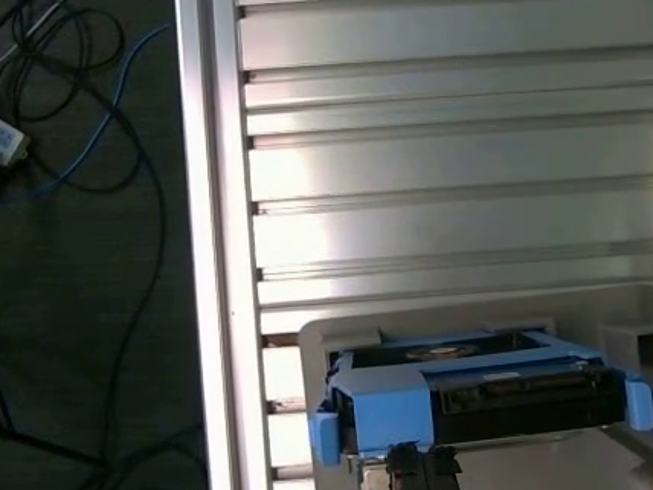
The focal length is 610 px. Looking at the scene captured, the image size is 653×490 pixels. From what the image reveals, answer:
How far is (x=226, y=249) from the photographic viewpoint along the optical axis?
369mm

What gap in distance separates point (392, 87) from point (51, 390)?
1.094 meters

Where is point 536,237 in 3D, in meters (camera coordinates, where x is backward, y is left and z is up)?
(-0.354, -0.126, 0.005)

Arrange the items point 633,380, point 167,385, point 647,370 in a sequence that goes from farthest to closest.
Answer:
point 167,385 > point 647,370 > point 633,380

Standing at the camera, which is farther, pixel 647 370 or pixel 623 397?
pixel 647 370

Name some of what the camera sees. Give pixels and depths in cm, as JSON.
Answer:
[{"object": "disk", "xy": [499, 400], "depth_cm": 20.2}, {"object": "pale grey holder", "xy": [652, 487], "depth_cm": 20.7}]

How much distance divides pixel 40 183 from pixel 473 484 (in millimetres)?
1123

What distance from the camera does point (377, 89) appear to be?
1.194ft

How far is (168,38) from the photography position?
1.225m

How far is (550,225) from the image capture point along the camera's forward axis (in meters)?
0.354

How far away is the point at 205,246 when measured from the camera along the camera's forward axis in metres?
0.367

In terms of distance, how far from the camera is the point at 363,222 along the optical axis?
36.2 cm

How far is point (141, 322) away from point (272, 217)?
3.020ft

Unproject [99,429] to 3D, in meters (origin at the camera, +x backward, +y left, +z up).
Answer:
(-1.208, 0.441, -0.362)

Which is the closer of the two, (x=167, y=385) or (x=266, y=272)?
(x=266, y=272)

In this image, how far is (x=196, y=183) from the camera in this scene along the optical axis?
0.369 metres

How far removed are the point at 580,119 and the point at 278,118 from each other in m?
0.182

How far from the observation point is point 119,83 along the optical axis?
122.6 cm
